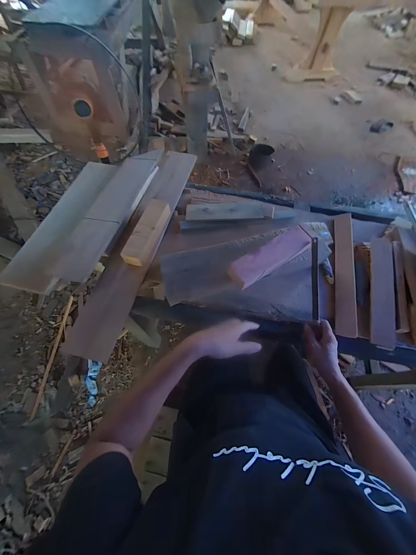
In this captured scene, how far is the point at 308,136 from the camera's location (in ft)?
6.990

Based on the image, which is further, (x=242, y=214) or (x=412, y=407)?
(x=412, y=407)

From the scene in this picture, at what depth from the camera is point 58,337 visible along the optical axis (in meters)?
1.225

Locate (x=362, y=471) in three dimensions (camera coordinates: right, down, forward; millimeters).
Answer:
(177, 221, 244)

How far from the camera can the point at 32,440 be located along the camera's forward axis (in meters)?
1.034

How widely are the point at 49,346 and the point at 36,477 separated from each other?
1.882 feet

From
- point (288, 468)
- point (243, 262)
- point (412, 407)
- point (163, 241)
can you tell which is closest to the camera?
point (288, 468)

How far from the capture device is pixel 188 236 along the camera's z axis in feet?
2.245

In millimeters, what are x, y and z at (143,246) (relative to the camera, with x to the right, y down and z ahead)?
(-180, -86, 599)

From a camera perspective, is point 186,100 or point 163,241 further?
point 186,100

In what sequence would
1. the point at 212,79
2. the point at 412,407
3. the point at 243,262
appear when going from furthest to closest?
the point at 212,79
the point at 412,407
the point at 243,262

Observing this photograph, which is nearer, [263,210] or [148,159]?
[263,210]

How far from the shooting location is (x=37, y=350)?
1.175 meters

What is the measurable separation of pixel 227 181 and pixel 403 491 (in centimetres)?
187.7

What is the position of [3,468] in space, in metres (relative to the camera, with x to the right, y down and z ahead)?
(-0.970, 0.907, 1.015)

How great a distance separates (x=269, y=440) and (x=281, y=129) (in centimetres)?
265.1

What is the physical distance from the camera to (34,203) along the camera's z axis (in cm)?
164.0

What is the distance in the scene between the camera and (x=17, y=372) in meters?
1.155

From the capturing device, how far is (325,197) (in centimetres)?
181.0

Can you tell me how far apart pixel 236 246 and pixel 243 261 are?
9.1 cm

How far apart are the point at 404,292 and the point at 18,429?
5.645 ft

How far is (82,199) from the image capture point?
694mm

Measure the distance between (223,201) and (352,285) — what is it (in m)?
0.471
